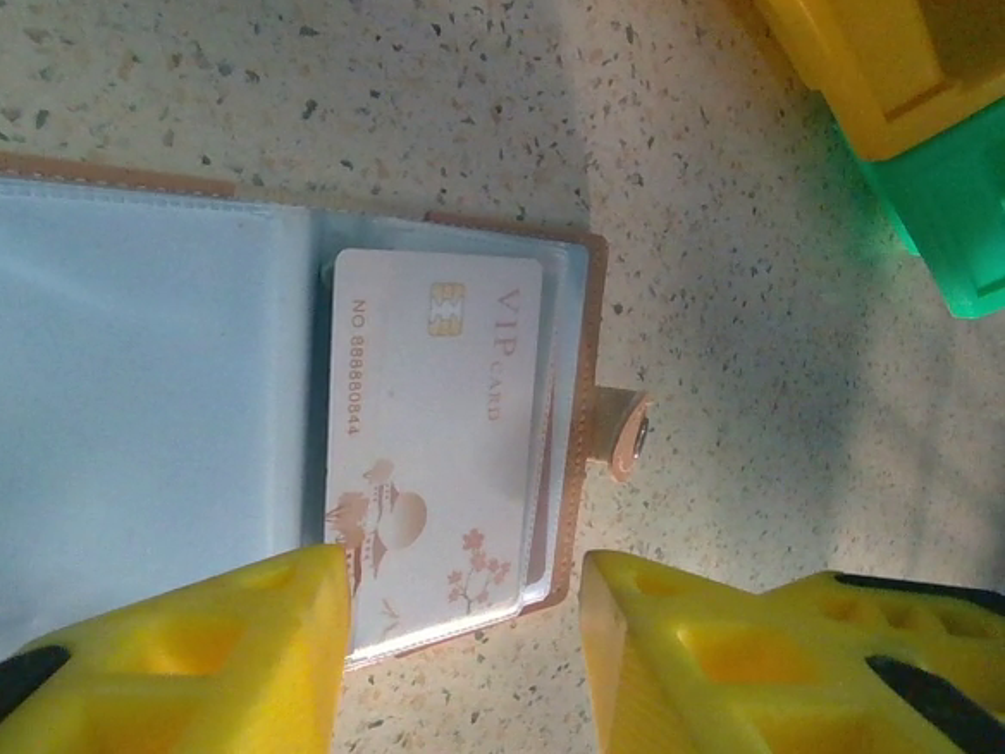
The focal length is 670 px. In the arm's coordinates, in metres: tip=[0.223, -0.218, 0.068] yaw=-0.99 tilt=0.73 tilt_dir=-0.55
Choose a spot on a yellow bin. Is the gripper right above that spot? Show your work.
Yellow bin: pixel (842, 33)
Going straight down, the gripper lands at: (304, 477)
Offset right in the image ≈ 0.145 m
Offset up in the image ≈ 0.099 m
Image right, in the arm's axes = (cos(yaw), sin(yaw)) = (cos(-0.99), sin(-0.99)) = (0.549, -0.836)
Image up, in the arm's axes = (-sin(yaw), cos(yaw)) = (0.836, 0.549)
Move = offset right × image right + offset up × image up = 0.145 × (0.549, -0.836) + 0.099 × (0.836, 0.549) = (0.162, -0.067) m
Goal = tip + move = (0.223, -0.218) + (0.162, -0.067) = (0.385, -0.285) m
Length of the move = √(0.162² + (-0.067)²) = 0.175 m
Lined up (within 0.02 m)? 0.175 ≥ 0.02, so no
